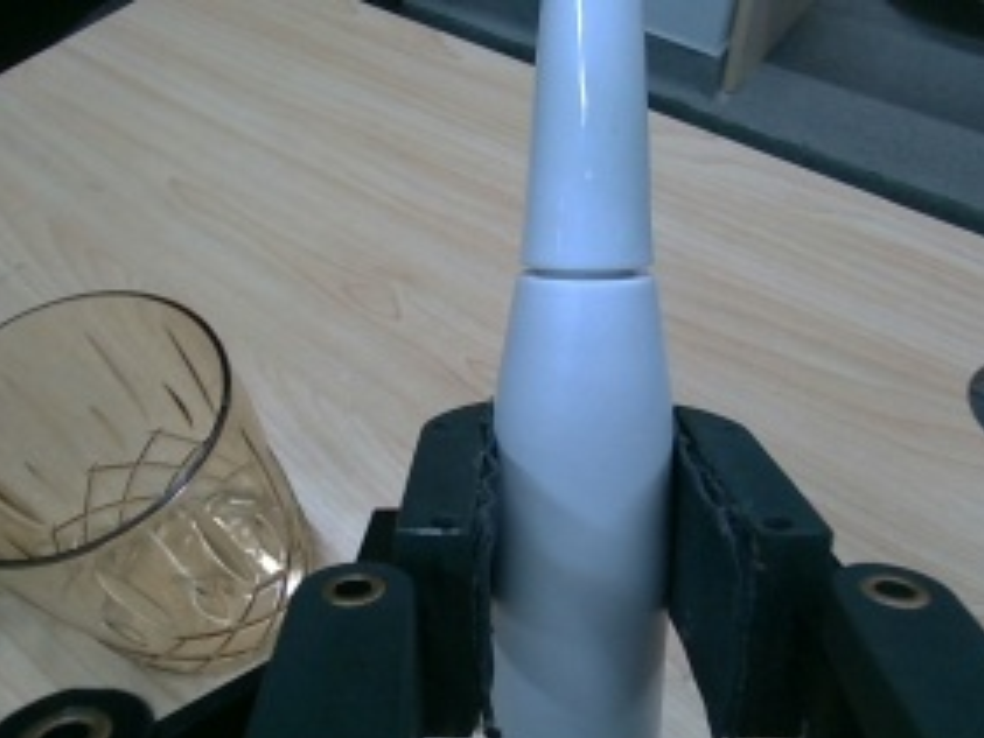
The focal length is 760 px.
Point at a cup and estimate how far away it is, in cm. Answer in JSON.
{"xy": [75, 470], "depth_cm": 22.5}
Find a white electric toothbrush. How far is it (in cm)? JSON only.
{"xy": [583, 410], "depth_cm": 8.5}
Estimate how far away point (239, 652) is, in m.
0.24
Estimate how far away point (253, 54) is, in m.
0.44
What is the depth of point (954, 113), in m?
1.32
